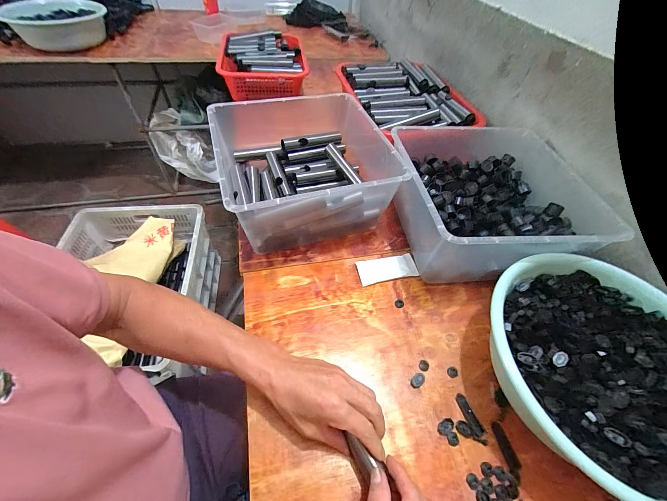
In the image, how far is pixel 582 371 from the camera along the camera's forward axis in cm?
37.3

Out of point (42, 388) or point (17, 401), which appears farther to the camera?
point (42, 388)

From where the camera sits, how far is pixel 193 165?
145.3cm

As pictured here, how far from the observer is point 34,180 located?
4.887ft

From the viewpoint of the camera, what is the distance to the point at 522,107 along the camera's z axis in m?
0.604

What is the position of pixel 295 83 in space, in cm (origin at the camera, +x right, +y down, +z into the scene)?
(-10.9, -47.5, 81.7)

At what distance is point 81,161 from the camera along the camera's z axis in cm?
161.2

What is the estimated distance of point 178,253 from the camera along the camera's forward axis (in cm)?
109.5

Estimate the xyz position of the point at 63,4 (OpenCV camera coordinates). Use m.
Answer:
(-0.988, -0.900, 1.052)

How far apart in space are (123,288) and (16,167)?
5.920ft

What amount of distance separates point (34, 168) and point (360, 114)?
72.75 inches

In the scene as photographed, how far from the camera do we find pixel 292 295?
480 mm

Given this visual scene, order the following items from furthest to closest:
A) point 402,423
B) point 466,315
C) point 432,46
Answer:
point 432,46, point 466,315, point 402,423

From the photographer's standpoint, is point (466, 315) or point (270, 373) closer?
point (270, 373)

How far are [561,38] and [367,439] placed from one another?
0.706m

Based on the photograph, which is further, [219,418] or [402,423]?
[219,418]

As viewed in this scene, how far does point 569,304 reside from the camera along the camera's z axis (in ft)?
1.366

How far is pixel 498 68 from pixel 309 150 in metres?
0.468

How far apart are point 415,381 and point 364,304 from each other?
13.4cm

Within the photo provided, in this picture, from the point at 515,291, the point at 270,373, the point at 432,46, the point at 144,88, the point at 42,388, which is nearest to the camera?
the point at 42,388

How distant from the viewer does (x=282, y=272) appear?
1.668 ft

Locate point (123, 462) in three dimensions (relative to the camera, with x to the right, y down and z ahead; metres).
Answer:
(-0.189, 0.191, 0.259)

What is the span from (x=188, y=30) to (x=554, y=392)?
153.1 centimetres
